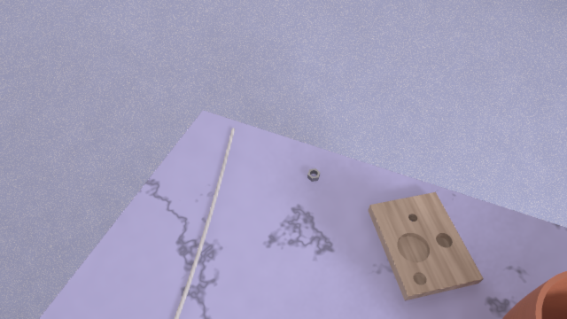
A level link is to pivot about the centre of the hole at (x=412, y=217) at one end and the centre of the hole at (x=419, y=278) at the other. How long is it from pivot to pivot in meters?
about 0.06 m
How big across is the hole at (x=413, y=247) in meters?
about 0.03 m
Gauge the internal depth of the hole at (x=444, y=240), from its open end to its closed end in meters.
about 0.01 m
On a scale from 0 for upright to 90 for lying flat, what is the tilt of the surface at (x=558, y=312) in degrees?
about 7 degrees
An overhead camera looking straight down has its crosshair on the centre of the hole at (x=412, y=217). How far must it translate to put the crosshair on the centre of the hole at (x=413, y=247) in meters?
about 0.03 m
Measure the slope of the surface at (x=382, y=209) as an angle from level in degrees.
about 0 degrees
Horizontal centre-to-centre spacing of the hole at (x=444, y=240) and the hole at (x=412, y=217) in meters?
about 0.04 m
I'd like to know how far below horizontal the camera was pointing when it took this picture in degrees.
about 52 degrees
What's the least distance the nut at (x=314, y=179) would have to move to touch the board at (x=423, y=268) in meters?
about 0.06 m
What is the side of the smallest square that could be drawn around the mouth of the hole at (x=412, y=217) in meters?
about 0.01 m
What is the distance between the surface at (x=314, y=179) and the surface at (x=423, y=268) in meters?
about 0.14 m
